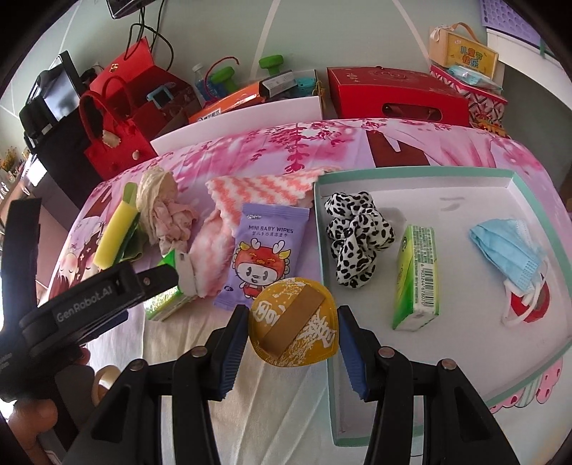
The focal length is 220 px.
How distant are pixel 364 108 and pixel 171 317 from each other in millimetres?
496

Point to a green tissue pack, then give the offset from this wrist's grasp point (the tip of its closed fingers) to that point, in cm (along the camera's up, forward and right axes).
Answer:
(417, 275), offset (2.2, -1.1, 7.7)

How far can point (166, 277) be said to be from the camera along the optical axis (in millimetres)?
139

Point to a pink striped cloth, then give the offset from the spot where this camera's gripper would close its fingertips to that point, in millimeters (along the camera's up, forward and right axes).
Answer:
[265,186], offset (108, 101, -28)

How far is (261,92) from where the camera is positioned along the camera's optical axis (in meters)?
0.346

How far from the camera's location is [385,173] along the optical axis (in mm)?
208

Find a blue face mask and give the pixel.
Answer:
(508, 246)

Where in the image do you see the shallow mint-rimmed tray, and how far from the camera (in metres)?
(411,171), 0.202 metres

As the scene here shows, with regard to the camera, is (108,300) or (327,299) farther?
(327,299)

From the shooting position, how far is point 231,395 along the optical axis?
0.146 meters

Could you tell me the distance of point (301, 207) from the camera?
0.213m

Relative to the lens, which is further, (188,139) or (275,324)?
(188,139)

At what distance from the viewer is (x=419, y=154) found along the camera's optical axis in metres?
0.251

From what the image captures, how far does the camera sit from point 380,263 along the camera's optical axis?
0.592 feet

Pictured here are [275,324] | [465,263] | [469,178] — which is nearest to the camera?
[275,324]

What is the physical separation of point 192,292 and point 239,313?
90 mm

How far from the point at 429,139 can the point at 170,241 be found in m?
0.392

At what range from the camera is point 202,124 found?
390 millimetres

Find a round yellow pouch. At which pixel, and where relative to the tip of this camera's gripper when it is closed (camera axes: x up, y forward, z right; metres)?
[294,323], offset (-0.001, -0.019, 0.001)

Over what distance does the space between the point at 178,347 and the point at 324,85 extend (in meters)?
0.727

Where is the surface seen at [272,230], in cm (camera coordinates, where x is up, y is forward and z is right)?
(1.9, 19.3, -1.5)

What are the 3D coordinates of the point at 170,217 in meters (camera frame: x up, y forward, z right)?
(0.037, 0.211, -0.129)

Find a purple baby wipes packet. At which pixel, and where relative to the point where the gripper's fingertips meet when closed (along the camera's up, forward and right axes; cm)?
[265, 250], offset (3.8, 5.7, -2.2)
